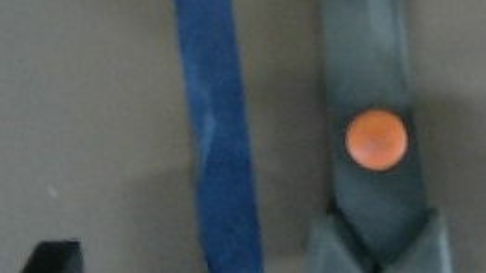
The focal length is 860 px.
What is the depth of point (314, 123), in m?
0.15
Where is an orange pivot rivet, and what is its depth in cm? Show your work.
Location: (375, 136)
Edge pixels: (345, 140), (407, 140)
Span in pixels = 407 - 345 = 62 px
Physical span ≈ 1.0 cm
Depth = focal length × physical span / span in pixels = 860 × 1.0 / 62 = 13.9 cm
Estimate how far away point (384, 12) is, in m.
0.14
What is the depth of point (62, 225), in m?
0.15
